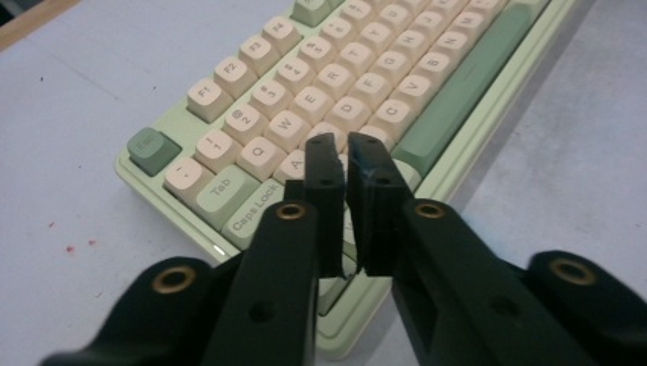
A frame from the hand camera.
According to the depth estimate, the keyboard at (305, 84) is 17.1cm from the camera.
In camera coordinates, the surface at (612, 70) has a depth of 18.4cm.
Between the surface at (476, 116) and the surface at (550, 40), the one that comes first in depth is the surface at (476, 116).
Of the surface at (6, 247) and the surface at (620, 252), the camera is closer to the surface at (620, 252).
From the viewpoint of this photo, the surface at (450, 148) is 14.9cm away.
